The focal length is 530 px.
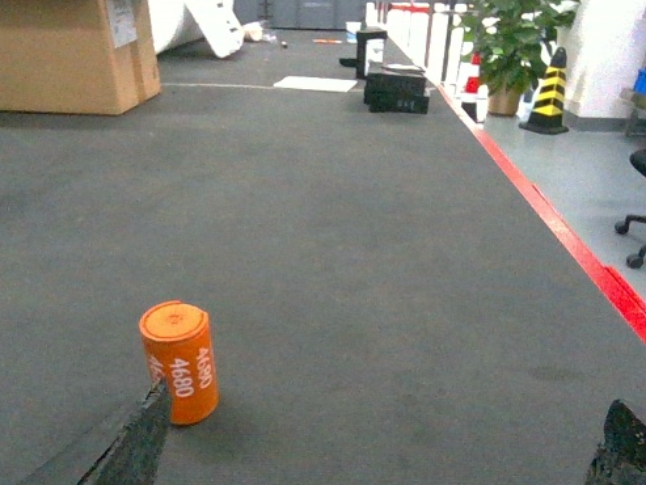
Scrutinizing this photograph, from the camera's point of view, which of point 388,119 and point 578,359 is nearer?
point 578,359

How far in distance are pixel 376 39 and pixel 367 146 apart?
2.204ft

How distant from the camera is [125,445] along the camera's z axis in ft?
0.266

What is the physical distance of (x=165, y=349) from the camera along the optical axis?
0.336m

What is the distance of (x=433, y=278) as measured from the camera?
0.575 meters

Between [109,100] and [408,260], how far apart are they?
833mm

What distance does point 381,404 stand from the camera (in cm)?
39.7

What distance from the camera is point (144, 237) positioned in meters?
0.643

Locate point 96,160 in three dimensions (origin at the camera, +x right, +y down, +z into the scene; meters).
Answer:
(-0.384, -0.138, 0.901)

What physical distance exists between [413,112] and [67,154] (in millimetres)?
737

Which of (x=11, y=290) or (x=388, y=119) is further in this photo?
(x=388, y=119)

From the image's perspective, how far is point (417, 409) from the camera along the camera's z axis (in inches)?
15.50

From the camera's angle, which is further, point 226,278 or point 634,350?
point 226,278

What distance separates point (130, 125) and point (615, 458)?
1.138 metres

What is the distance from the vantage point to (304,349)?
45.5 centimetres

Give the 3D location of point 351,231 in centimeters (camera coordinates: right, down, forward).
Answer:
(3.7, -1.3, 67.6)

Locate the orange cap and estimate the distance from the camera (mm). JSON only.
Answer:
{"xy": [181, 361], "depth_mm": 343}

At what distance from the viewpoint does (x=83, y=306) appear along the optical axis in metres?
0.505
